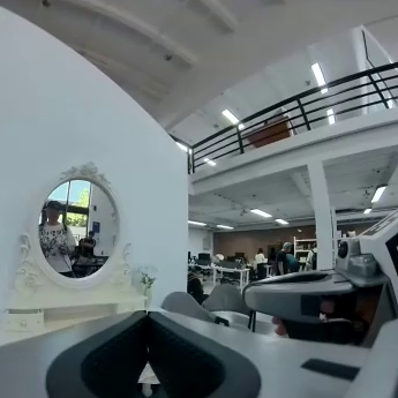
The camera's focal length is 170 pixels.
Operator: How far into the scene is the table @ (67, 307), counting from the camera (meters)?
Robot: The depth at the table @ (67, 307) is 0.57 m.
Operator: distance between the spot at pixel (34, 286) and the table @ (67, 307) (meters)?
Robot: The 3D distance between the spot at pixel (34, 286) and the table @ (67, 307) comes to 0.20 m.
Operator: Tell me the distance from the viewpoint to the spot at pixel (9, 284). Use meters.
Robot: The spot at pixel (9, 284) has a depth from the camera of 0.45 m.
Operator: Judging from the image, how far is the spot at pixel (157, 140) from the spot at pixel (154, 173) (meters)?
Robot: Measured in 3D, the distance from the spot at pixel (157, 140) to the spot at pixel (154, 173) is 0.33 m.
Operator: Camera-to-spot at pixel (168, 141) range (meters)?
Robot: The camera's distance to the spot at pixel (168, 141) comes out to 1.55 m.
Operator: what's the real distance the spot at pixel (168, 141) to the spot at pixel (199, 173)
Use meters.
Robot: In the real scene, the spot at pixel (168, 141) and the spot at pixel (199, 173) are separated by 2.77 m, point to point.
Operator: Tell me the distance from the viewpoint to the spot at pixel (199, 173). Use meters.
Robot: Along the camera's viewing axis, the spot at pixel (199, 173) is 4.30 m out.
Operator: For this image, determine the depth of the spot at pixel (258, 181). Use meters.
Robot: From the lens, the spot at pixel (258, 181) is about 3.66 m away.
